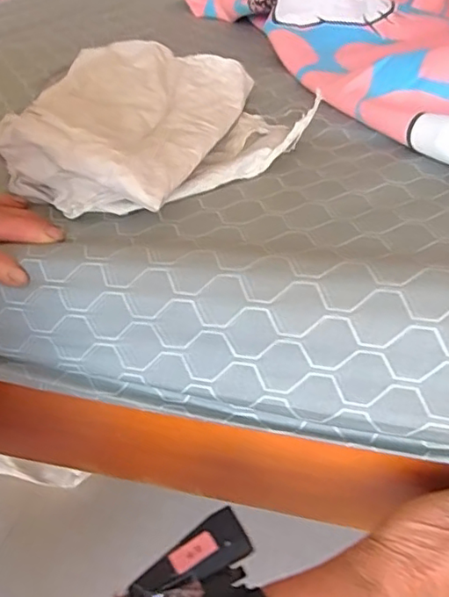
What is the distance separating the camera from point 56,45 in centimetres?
72.3

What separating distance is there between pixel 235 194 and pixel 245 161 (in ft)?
0.092

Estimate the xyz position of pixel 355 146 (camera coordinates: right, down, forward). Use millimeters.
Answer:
(101, -118, 443)

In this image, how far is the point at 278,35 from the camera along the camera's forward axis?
0.575 meters

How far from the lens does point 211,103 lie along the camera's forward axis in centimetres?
47.1

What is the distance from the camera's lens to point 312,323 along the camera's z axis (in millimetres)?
310

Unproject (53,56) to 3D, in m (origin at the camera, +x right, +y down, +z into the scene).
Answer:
(-0.206, -0.291, 0.684)

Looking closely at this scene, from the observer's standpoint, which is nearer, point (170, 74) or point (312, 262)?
point (312, 262)

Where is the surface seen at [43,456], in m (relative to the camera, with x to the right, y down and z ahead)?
(-0.149, 0.130, 0.465)

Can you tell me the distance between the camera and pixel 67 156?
1.188 feet

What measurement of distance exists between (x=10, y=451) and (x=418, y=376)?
0.343 meters

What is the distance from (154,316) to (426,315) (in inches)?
5.98

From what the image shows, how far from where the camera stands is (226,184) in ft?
1.338

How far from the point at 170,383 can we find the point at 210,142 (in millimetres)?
186

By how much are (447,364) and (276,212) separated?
0.147m

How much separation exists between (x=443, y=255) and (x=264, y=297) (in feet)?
0.331

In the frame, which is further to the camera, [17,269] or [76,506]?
[76,506]

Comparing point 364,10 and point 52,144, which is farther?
point 364,10

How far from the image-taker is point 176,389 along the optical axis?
0.343 m

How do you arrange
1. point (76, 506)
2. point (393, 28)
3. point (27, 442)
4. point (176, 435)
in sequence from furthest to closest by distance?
1. point (76, 506)
2. point (393, 28)
3. point (27, 442)
4. point (176, 435)

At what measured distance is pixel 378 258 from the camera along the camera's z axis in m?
0.318

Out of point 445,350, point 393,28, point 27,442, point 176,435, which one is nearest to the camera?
point 445,350

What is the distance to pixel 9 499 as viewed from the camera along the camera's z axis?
808 mm
